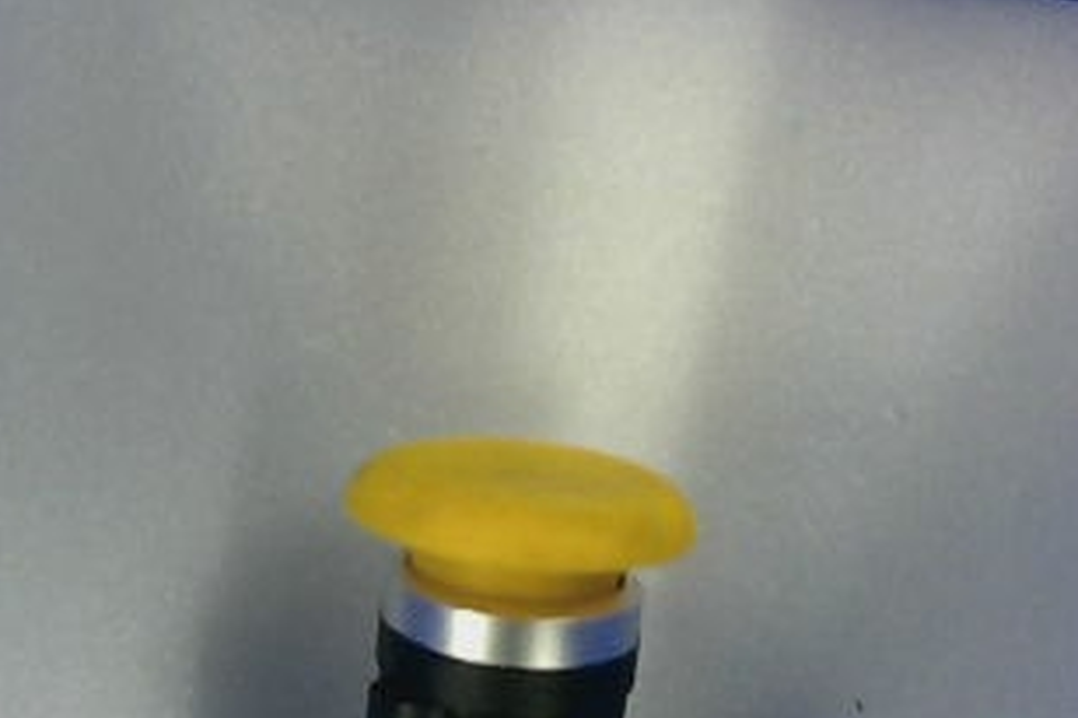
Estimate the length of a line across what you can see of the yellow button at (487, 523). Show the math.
Actual span ≈ 3.9 cm
Opposite edges: (349, 509), (690, 544)
Span in pixels = √((690 - 349)² + (544 - 509)²) = 343 px
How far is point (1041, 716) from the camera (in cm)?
21.3
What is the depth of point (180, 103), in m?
0.197
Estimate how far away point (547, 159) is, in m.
0.200
